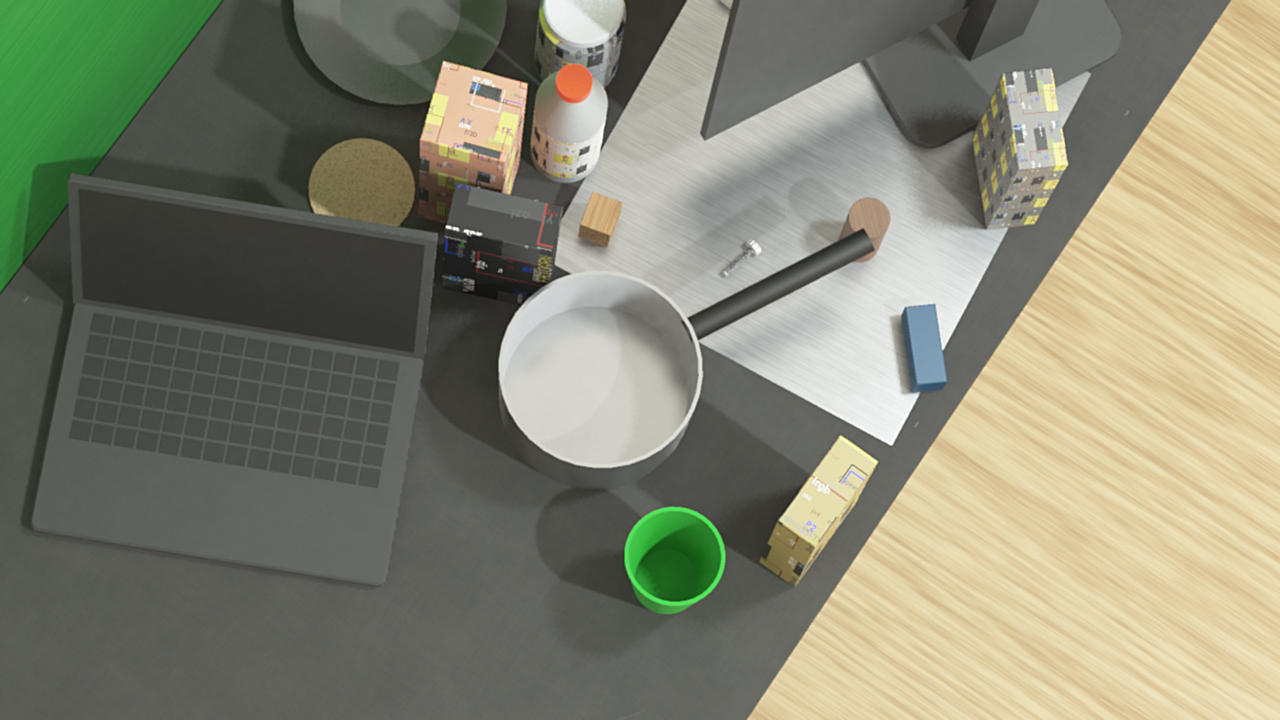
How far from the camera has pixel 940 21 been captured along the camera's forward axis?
3.332m

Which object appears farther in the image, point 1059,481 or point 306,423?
point 1059,481

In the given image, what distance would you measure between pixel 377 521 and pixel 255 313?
204 millimetres

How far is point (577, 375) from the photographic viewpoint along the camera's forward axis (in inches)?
127.36

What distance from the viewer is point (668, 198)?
129.33 inches

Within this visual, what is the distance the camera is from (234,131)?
327.6 cm

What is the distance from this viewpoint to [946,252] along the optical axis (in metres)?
3.288

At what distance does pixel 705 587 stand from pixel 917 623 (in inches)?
38.95

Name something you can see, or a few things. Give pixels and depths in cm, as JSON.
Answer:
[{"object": "box", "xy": [1019, 148], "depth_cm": 313.2}, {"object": "cup", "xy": [673, 559], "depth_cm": 319.9}]

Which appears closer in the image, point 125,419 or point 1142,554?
point 125,419

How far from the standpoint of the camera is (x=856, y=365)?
3.257 m

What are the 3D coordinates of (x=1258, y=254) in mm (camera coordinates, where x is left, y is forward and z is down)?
(-692, 4219, -118)

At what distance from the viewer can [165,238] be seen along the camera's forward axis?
10.212 feet

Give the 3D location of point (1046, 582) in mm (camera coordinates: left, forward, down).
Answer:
(-443, 4108, 242)

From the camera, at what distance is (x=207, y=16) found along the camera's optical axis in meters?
3.297

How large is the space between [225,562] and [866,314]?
1.941 ft

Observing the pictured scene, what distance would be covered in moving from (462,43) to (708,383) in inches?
14.58
